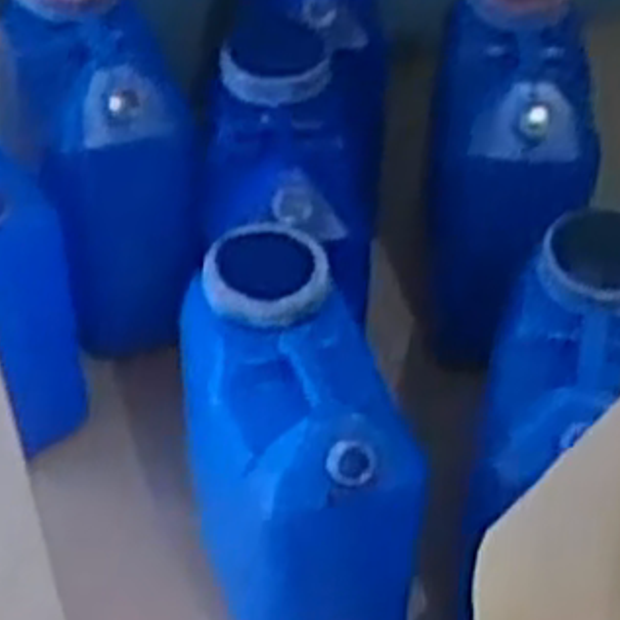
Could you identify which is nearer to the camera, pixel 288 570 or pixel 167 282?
pixel 288 570

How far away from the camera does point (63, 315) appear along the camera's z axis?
5.623ft

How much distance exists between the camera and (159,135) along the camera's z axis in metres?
1.721

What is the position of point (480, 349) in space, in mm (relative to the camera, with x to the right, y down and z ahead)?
(246, 57, 2076)

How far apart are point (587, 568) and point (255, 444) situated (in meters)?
1.031

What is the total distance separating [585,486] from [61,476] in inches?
55.44

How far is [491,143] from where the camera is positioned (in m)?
1.844

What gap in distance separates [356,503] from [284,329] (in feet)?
0.666

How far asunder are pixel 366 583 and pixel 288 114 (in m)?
0.627

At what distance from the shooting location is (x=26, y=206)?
1.569 meters

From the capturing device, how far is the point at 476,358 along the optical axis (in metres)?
2.092

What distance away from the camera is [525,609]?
14.03 inches

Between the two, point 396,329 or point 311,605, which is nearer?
point 311,605

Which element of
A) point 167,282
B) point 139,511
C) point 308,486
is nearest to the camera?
point 308,486

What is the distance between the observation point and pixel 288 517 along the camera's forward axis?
4.314 ft

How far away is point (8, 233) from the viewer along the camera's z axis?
158.0 centimetres

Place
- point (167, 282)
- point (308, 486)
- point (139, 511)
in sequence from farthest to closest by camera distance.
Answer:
point (167, 282) → point (139, 511) → point (308, 486)

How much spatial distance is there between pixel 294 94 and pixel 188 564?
0.614m

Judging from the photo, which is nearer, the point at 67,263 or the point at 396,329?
the point at 67,263

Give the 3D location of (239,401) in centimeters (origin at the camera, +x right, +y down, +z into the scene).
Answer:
(-6.8, 8.9, 138.4)

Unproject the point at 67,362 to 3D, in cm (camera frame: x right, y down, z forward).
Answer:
(-29.8, 6.5, 175.9)

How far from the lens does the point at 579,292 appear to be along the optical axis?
1520 millimetres

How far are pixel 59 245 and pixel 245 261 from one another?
26.7 cm
